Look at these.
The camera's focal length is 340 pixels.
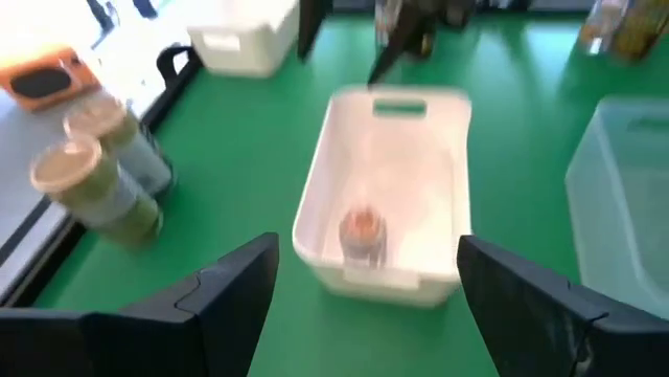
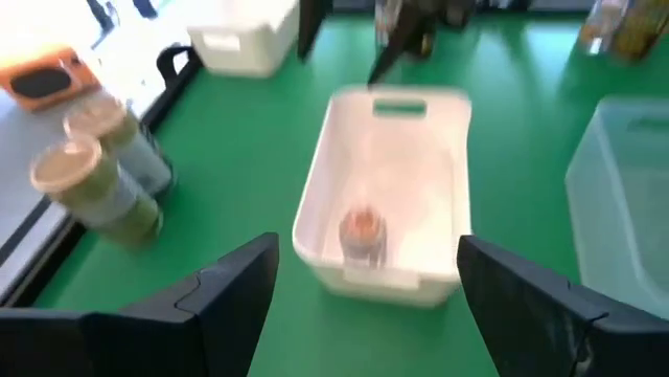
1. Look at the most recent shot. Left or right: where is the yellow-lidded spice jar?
left
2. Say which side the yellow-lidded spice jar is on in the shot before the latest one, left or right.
left
